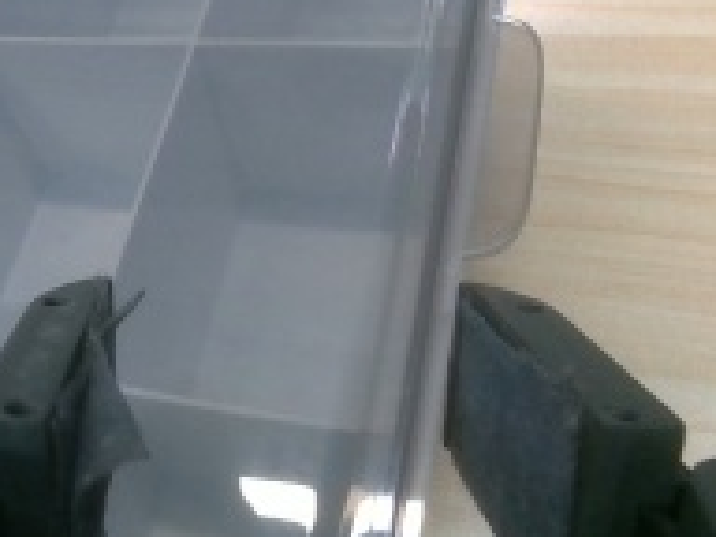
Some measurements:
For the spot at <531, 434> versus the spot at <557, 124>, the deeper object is the spot at <557, 124>.
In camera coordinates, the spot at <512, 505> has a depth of 8.8 centimetres.
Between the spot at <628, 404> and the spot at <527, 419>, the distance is 1.1 centimetres.
